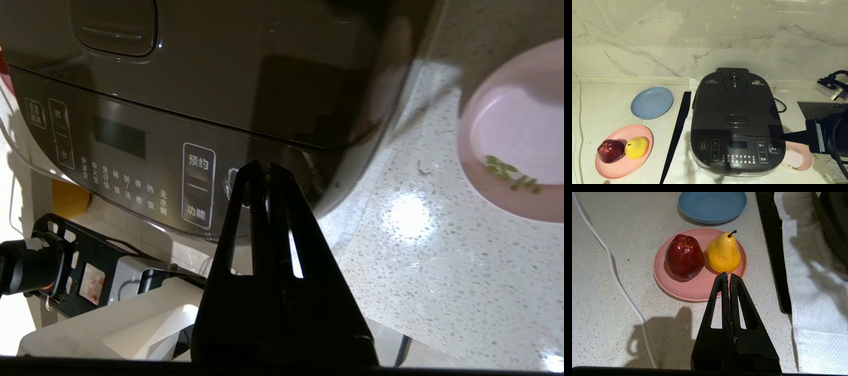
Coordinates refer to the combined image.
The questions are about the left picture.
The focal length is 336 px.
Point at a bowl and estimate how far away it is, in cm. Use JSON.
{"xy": [519, 130], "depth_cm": 25.6}
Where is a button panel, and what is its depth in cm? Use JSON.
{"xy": [198, 185], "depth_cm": 17.2}
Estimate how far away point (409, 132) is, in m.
0.29
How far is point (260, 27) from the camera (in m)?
0.12
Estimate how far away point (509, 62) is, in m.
0.24
